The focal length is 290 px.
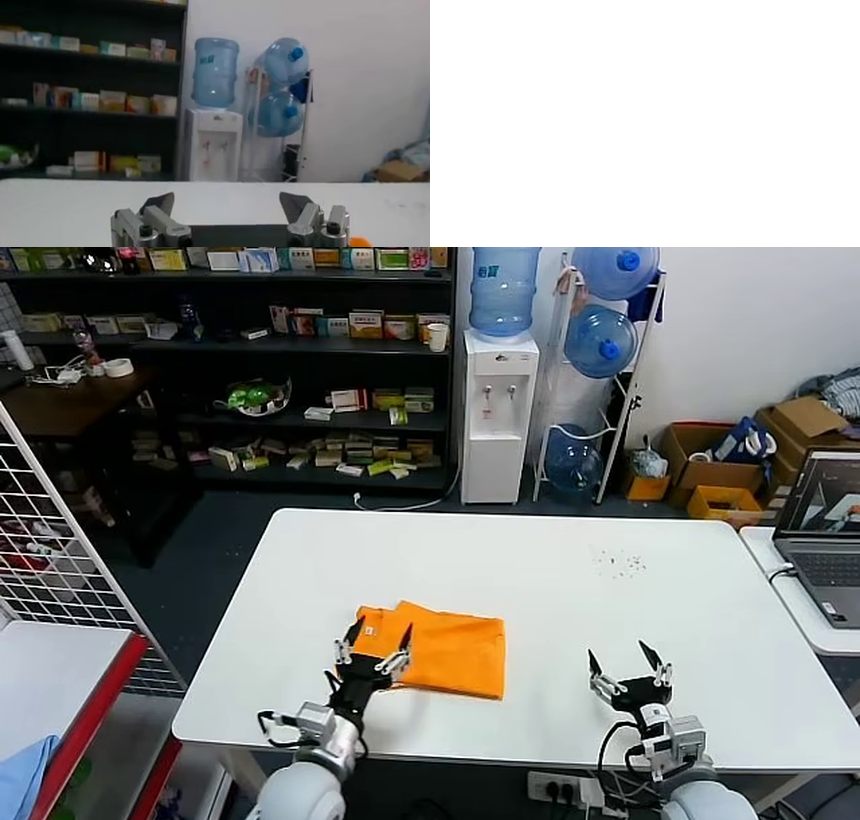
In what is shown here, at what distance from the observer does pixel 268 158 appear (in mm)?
2104

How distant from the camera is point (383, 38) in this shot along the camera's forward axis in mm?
2199

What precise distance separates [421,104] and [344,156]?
813 millimetres

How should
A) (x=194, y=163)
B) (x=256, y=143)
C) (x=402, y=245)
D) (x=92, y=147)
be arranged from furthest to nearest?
1. (x=256, y=143)
2. (x=92, y=147)
3. (x=194, y=163)
4. (x=402, y=245)

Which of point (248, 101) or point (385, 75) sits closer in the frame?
point (248, 101)

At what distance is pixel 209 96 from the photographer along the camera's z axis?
1666 mm

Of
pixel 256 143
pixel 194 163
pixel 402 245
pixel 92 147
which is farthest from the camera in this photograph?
pixel 256 143

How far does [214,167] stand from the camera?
65.37 inches

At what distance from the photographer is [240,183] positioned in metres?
0.680

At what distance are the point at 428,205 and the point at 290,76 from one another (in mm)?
1100

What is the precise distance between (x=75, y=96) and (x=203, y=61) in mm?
792

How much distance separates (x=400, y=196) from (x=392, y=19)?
2011 mm

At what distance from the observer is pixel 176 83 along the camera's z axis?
73.37 inches

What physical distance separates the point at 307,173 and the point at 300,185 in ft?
5.312

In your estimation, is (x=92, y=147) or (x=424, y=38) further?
(x=424, y=38)

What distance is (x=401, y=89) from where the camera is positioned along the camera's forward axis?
7.533 feet

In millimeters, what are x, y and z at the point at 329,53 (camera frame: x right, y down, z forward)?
(849, -515, 2119)

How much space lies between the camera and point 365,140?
2.293 m

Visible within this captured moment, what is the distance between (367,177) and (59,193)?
7.182ft

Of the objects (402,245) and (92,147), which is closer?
(402,245)

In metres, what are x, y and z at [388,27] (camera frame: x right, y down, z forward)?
(1.329, -0.738, 2.191)

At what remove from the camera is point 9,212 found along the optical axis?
1.464 feet

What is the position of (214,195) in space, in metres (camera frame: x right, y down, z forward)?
(-0.002, 0.152, 0.592)
